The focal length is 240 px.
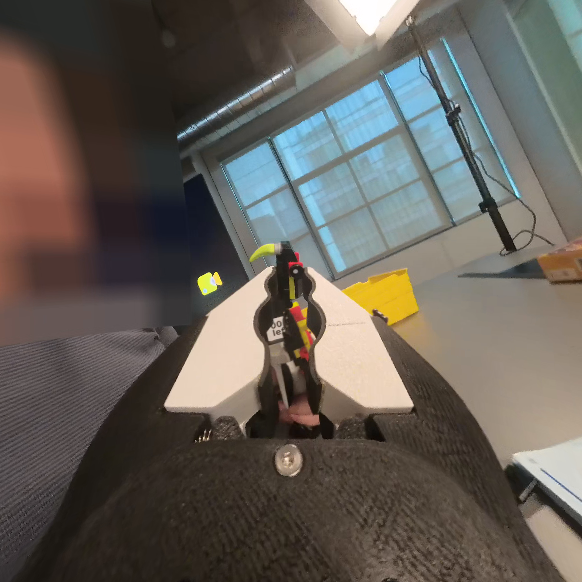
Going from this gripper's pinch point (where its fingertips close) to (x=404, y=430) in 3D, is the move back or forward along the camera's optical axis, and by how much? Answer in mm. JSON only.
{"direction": "back", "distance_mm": 94}

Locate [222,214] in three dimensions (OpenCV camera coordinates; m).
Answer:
(-0.878, -0.983, 3.136)

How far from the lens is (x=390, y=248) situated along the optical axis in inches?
119.81

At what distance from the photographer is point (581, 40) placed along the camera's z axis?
8.594ft

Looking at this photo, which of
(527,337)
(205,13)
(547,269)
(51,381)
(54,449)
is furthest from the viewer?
(205,13)

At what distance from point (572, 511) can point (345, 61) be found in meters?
3.266

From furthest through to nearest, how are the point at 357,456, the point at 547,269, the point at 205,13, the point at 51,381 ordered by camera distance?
1. the point at 205,13
2. the point at 547,269
3. the point at 51,381
4. the point at 357,456

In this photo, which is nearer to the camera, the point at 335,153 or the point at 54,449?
the point at 54,449

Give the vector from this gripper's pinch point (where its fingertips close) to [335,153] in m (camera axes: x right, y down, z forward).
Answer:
(0.565, -1.726, 2.929)

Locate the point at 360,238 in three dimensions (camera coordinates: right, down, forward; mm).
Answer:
(876, -661, 3089)

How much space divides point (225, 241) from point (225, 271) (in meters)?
0.209

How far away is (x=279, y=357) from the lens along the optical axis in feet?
0.615

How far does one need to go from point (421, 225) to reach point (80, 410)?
3406mm

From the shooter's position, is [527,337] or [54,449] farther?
[527,337]

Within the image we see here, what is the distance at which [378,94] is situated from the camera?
297.8 cm

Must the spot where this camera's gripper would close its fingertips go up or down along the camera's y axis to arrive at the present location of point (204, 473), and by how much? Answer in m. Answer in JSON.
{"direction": "down", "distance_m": 0.050}

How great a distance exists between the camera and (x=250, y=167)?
323.4cm

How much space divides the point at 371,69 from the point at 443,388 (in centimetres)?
397.2

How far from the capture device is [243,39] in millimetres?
2300

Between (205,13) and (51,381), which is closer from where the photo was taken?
(51,381)

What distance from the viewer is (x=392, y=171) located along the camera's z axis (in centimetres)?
299.8

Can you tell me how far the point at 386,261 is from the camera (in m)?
2.983

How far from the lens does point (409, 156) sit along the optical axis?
2961 millimetres

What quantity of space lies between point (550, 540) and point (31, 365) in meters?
0.362

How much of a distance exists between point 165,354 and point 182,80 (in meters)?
3.355

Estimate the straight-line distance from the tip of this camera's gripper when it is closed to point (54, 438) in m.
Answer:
0.229

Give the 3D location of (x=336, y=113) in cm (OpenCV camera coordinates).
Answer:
(56.7, -221.9, 305.3)
